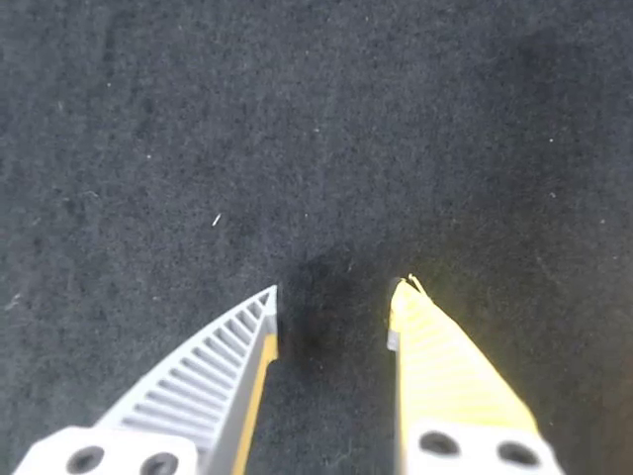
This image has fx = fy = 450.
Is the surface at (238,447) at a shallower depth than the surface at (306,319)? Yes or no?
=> Yes
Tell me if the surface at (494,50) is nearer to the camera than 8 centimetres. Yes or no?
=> No
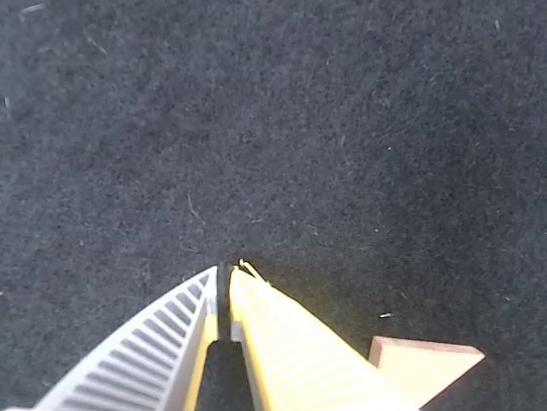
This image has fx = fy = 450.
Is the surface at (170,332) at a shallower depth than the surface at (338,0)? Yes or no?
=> Yes
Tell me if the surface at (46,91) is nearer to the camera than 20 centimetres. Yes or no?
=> Yes
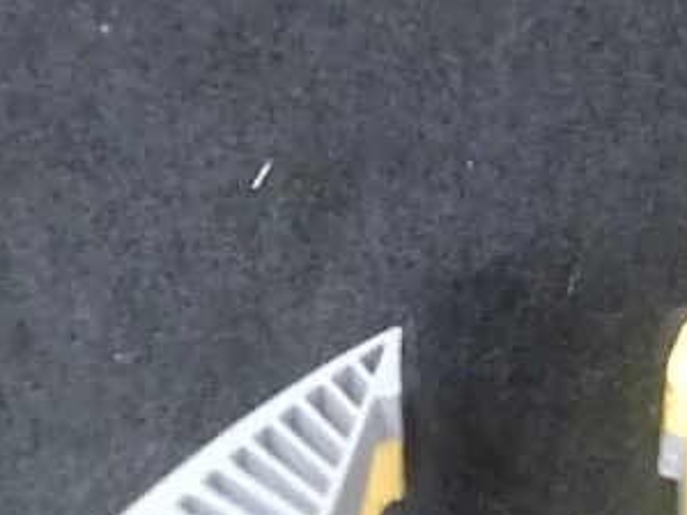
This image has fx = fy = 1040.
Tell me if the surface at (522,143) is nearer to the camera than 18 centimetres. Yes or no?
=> Yes
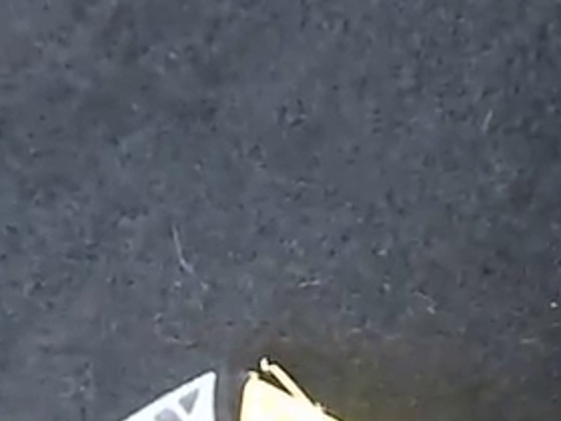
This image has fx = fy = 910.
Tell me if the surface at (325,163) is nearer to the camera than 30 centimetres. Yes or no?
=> Yes
